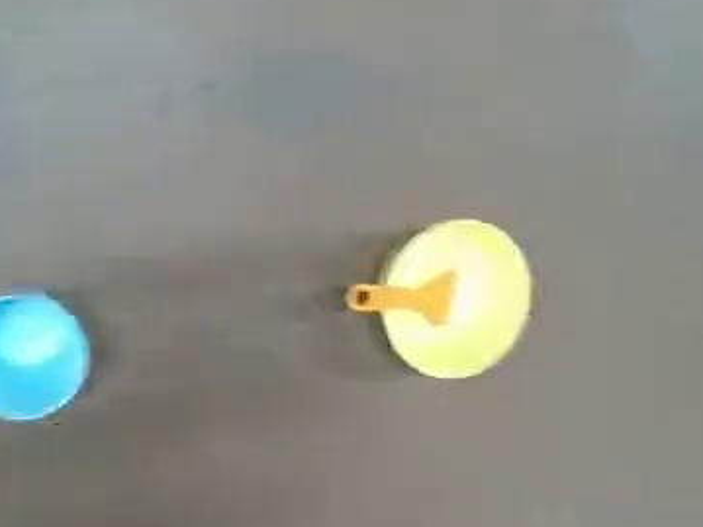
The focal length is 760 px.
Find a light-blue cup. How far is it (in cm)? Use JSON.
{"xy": [16, 351], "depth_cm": 51.6}
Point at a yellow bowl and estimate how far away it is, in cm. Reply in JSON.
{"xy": [461, 347], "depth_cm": 60.0}
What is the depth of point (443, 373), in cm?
57.4
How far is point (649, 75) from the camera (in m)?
0.607
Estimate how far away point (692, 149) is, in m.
0.636
